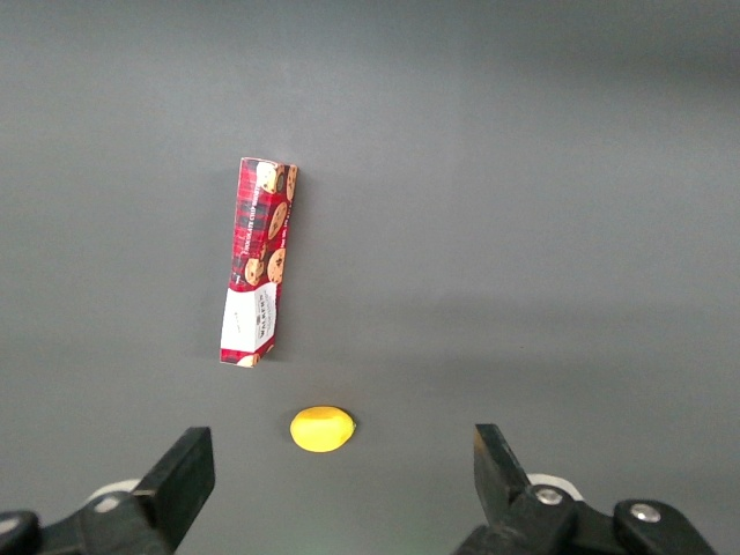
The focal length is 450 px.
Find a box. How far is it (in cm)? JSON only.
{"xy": [266, 190], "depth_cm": 46.5}
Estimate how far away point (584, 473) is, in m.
0.640
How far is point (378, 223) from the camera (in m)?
0.553
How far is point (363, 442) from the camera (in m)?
0.614
